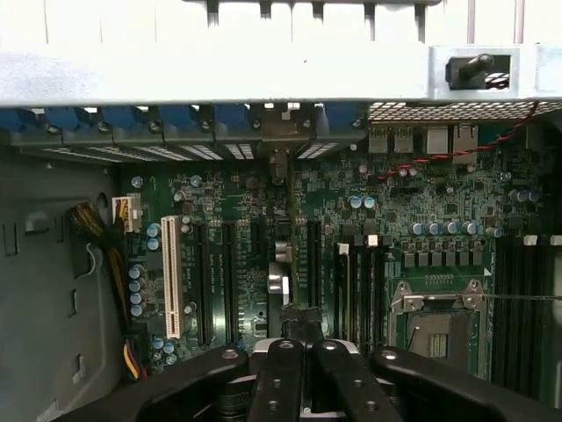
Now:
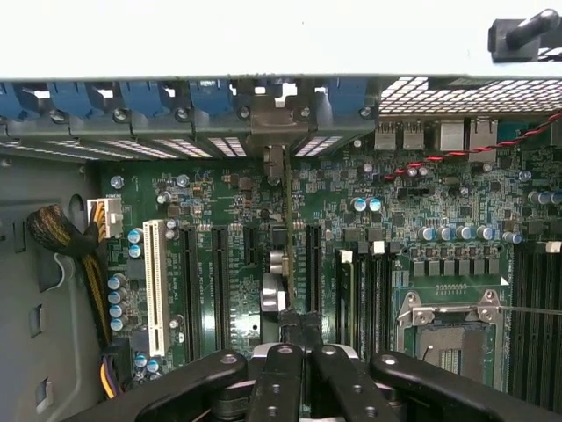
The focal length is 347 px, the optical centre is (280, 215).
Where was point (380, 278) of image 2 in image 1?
[374, 268]
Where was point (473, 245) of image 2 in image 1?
[459, 239]
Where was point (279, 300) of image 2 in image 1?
[283, 284]
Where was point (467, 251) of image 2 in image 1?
[453, 244]
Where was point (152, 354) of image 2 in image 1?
[168, 337]
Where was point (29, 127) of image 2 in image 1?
[81, 137]
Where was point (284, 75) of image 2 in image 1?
[291, 99]
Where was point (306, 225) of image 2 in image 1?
[307, 221]
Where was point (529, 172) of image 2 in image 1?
[509, 173]
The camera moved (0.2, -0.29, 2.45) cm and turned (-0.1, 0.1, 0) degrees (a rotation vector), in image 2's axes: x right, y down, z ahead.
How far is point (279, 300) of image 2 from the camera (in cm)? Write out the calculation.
In image 1: (283, 284)
Lens distortion: small
Corrected for the turn = (283, 284) rotated by (0.1, -0.1, 0) degrees = (282, 283)
Disparity in y = 283 - 300 = -17 px
Pixels from centre = 283 - 215 = 68 px
Depth = (focal length * move down - pixels from centre * move ahead) / disparity = (347 * (-0.29) - 68 * 2.45) / (-17) = (-100.63 - 166.6) / (-17) = -267.23 / (-17) = 15.7 cm
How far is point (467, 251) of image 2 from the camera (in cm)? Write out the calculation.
In image 1: (453, 244)
Lens distortion: small
Corrected for the turn = (453, 244) rotated by (0.1, -0.1, 0) degrees = (452, 243)
Disparity in x = 452 - 467 = -15 px
Pixels from centre = 452 - 280 = 172 px
Depth = (focal length * move right - pixels from centre * move ahead) / disparity = (347 * 0.2 - 172 * 2.45) / (-15) = (69.4 - 421.4) / (-15) = -352 / (-15) = 23.5 cm
